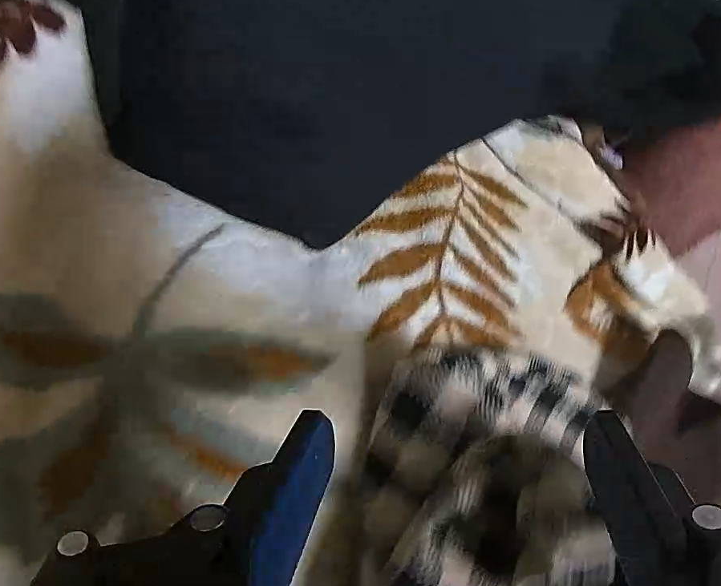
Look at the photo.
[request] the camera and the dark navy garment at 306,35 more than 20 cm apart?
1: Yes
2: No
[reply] 2
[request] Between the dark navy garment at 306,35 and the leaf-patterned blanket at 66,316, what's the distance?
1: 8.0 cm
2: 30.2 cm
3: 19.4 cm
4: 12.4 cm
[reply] 4
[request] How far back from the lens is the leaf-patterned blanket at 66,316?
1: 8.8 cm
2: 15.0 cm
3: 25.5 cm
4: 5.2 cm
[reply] 2
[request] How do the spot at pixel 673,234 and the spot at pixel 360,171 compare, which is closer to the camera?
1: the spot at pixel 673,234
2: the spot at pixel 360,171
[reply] 2
